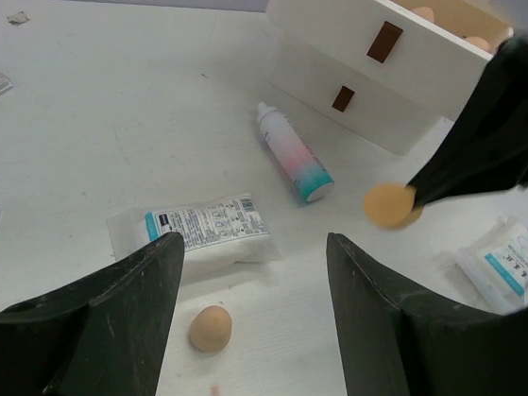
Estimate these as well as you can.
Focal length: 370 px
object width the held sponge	37 mm.
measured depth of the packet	373 mm.
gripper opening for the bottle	40 mm.
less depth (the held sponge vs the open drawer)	The held sponge.
